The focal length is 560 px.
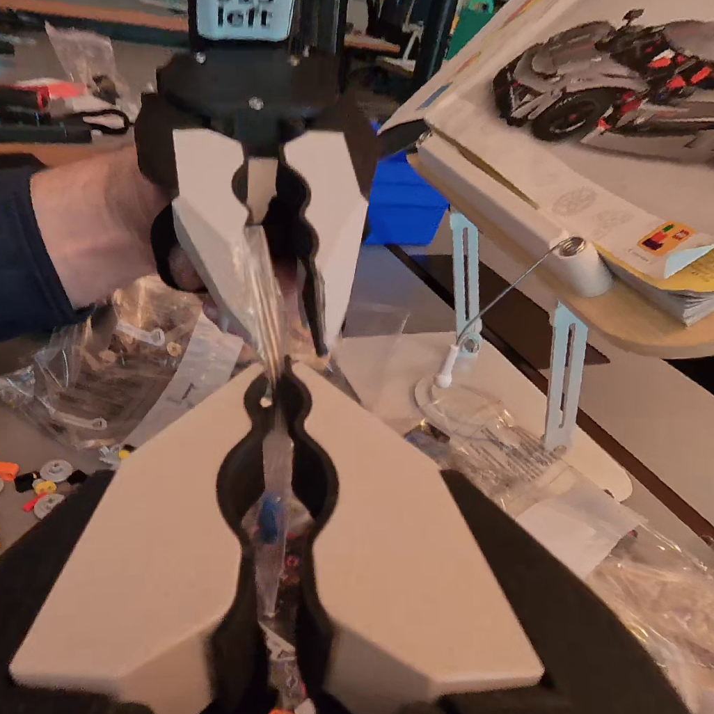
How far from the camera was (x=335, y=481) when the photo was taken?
93 mm

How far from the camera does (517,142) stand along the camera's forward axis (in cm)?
36.5

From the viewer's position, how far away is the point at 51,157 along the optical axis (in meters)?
0.730

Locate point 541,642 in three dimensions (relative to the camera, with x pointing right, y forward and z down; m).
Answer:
(0.022, 0.068, 0.035)

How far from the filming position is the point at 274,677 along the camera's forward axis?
0.223m

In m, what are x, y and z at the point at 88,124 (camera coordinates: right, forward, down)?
(-0.396, 0.806, -0.332)

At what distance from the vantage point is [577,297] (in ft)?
0.975

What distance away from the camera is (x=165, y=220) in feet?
0.701

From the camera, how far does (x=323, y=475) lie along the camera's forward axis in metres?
0.097

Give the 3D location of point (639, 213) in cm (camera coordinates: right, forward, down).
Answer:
(12.6, 28.8, -6.3)

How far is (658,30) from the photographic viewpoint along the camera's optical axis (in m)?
0.352

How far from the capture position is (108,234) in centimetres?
30.2
